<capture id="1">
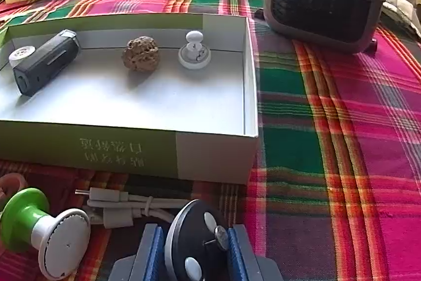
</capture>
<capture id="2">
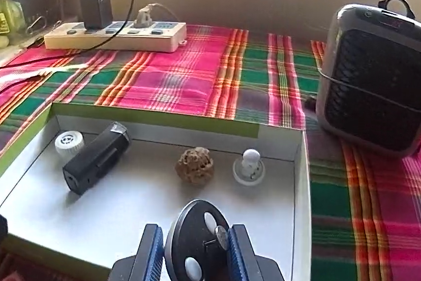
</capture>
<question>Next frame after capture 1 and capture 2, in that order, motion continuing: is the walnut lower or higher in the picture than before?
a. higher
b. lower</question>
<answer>b. lower</answer>
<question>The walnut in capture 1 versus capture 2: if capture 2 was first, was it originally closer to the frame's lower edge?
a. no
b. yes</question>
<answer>b. yes</answer>
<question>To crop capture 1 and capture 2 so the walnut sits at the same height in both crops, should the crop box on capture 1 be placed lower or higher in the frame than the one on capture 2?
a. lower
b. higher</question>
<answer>b. higher</answer>
